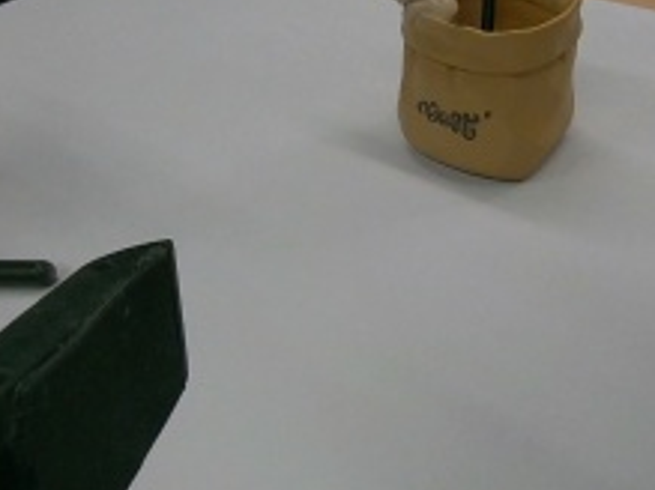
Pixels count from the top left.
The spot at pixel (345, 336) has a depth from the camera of 250 mm.
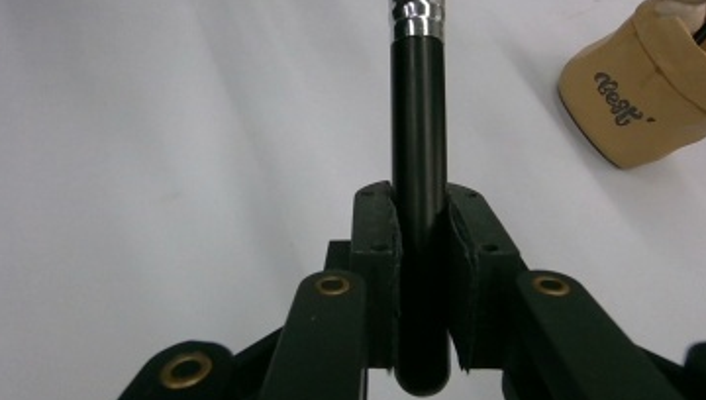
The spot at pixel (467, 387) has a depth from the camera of 173 mm.
